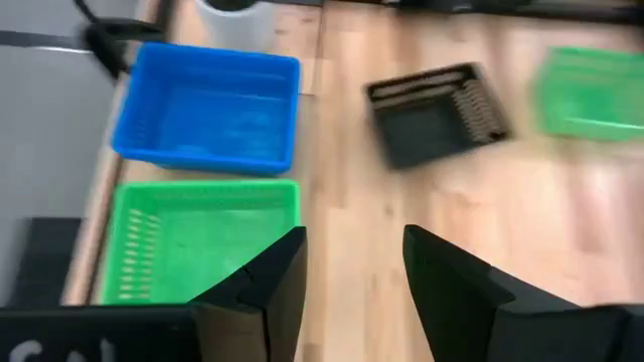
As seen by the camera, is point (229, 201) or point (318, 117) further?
point (318, 117)

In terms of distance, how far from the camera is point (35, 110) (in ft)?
4.01

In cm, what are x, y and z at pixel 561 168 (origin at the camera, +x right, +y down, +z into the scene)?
(32.7, -2.2, 44.4)

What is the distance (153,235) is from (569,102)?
1.906 ft

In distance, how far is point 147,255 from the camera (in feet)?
0.98

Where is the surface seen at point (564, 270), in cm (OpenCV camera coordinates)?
(29.7, 10.8, 40.0)

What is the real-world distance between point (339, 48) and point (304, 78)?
76mm

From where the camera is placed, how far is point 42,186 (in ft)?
3.73

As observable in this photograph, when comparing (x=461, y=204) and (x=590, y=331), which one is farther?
(x=461, y=204)

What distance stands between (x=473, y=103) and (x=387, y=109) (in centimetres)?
11.5

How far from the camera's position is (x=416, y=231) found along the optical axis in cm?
10.1

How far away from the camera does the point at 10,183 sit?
3.703 feet

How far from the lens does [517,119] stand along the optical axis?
1.524ft

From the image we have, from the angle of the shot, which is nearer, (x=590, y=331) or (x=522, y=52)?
(x=590, y=331)

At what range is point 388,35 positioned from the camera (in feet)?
1.62

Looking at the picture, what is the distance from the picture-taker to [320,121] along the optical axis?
43.6 centimetres

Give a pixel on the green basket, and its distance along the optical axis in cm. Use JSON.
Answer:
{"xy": [196, 241], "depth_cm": 32.4}

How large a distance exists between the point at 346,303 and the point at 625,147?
18.01 inches
